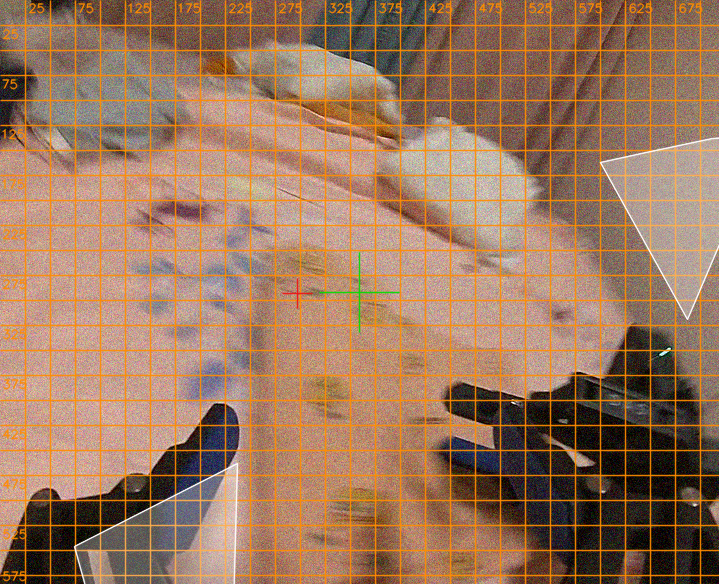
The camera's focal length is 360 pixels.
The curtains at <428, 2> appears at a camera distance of 0.973 metres.
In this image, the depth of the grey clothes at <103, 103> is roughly 0.387 metres.
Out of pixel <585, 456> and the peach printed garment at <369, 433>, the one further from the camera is the peach printed garment at <369, 433>.
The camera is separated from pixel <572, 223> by 1.375 metres.
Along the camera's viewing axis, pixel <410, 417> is 0.218 metres out.
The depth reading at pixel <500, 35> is 1.068 metres.
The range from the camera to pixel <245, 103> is 0.547 metres.
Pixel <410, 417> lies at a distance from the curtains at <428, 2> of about 1.365 metres.
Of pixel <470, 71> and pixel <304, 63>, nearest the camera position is pixel <304, 63>.
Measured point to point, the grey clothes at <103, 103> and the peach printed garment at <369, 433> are 0.570 metres apart.
